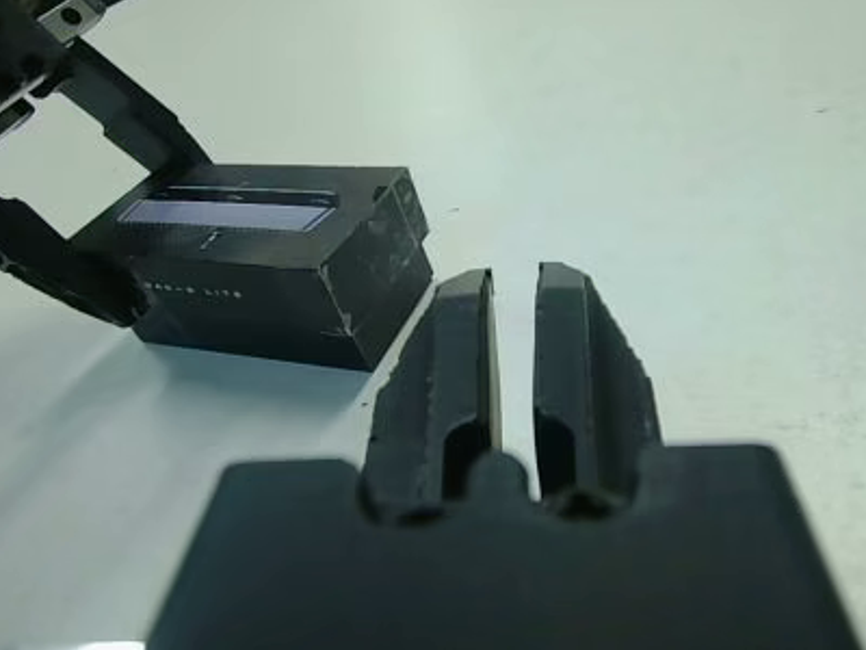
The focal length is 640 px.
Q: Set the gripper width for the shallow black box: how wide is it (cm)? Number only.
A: 6.6
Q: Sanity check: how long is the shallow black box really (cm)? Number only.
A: 10.3
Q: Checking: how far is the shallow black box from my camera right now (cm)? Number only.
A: 18.7
